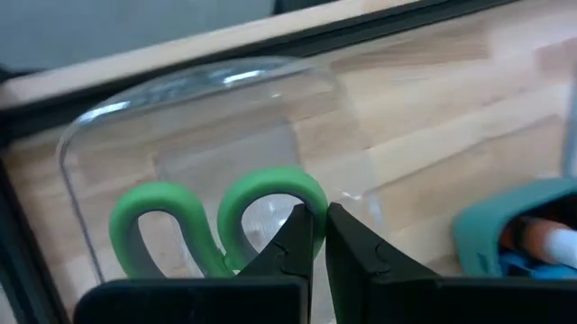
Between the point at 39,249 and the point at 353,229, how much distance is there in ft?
0.880

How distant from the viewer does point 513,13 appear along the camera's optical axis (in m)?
0.301

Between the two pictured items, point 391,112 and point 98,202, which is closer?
point 98,202

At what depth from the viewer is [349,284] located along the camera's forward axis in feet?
0.232

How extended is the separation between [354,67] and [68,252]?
0.297 m

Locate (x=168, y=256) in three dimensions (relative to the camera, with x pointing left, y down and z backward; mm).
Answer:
(107, 80, -253)

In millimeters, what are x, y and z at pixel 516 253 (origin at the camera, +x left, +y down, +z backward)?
(-202, 79, -259)

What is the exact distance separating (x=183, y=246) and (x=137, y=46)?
0.175m

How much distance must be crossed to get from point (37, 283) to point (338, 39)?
12.35 inches

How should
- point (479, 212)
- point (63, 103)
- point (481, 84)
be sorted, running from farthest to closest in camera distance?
1. point (481, 84)
2. point (479, 212)
3. point (63, 103)

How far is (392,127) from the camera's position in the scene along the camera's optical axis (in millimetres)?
284

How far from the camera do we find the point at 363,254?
0.068m

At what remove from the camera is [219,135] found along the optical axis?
25.6 centimetres

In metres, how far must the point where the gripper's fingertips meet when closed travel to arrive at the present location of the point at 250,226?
0.162

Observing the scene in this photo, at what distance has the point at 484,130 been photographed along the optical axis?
302 mm

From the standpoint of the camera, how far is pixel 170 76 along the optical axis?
24.2 cm

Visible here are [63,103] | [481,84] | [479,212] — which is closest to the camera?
[63,103]

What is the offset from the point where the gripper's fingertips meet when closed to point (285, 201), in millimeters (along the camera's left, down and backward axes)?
(15, 14, -154)

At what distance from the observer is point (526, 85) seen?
309mm

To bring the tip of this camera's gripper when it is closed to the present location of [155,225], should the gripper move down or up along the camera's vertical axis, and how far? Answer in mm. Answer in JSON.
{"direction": "down", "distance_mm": 33}

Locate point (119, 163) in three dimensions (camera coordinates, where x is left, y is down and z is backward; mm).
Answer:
(144, -1, -243)

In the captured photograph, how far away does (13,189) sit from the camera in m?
0.226

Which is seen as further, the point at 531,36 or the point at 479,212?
the point at 531,36

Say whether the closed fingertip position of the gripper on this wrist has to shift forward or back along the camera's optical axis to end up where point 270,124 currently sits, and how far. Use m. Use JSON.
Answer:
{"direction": "forward", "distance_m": 0.153}

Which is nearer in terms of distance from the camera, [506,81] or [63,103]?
[63,103]

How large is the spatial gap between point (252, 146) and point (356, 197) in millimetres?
110

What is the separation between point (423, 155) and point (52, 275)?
347 mm
